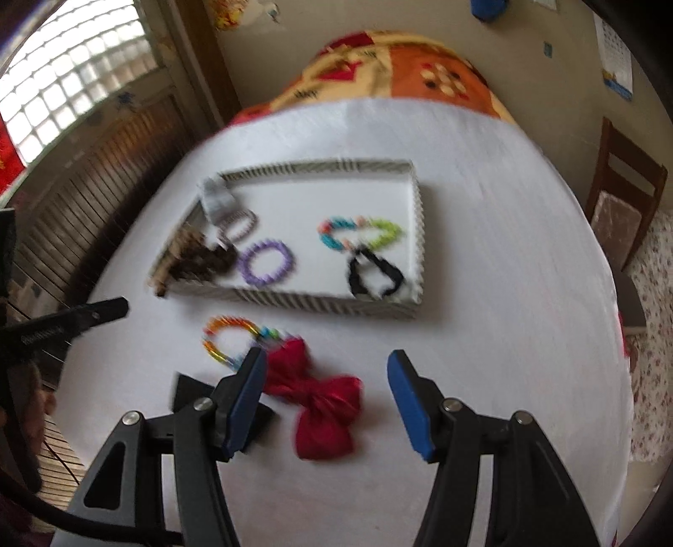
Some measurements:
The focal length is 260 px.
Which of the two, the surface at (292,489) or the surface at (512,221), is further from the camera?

the surface at (512,221)

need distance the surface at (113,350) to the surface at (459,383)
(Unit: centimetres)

44.3 cm

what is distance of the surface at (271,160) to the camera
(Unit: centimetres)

42.9 cm

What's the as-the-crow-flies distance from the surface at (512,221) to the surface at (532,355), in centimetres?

18.8 cm

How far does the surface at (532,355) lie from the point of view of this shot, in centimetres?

18.9 cm

